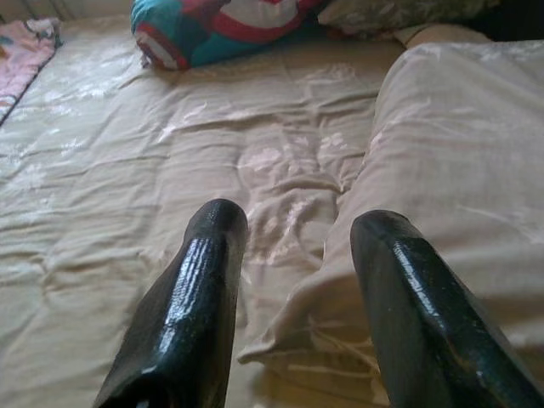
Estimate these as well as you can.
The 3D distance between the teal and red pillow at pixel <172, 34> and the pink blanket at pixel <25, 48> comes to 50.5 cm.
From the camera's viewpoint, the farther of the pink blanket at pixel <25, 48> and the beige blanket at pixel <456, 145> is the pink blanket.
